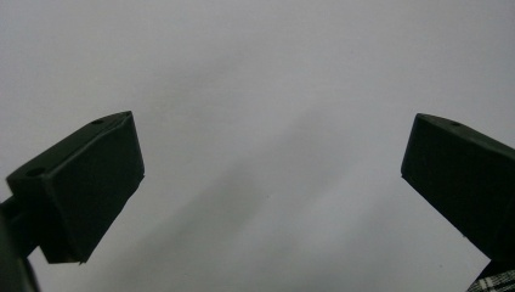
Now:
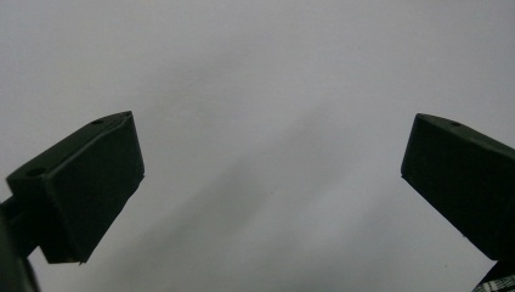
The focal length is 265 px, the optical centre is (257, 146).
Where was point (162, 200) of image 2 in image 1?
[159, 205]
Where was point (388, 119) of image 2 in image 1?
[382, 122]
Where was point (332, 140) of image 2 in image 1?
[328, 143]
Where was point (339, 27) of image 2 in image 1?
[334, 30]
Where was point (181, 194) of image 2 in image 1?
[178, 198]
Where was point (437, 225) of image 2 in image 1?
[432, 226]
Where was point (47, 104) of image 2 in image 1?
[43, 110]
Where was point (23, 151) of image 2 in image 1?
[19, 158]
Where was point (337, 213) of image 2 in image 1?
[333, 215]
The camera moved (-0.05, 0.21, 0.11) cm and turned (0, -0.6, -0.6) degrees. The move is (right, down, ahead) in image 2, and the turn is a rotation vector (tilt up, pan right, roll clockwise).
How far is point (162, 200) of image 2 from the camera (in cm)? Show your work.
In image 1: (159, 205)
Lens distortion: small
Without the rotation = (159, 205) rotated by (0, 0.6, 0.6) degrees = (162, 204)
Shift in y = 204 − 200 = 4 px, too small to triangulate
Depth by eye ≈ 13.9 cm
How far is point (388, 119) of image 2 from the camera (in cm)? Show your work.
In image 1: (382, 122)
Lens distortion: small
Without the rotation = (382, 122) rotated by (0, 0.6, 0.6) degrees = (386, 123)
Shift in y = 123 − 119 = 4 px, too small to triangulate
Depth by eye ≈ 16.8 cm
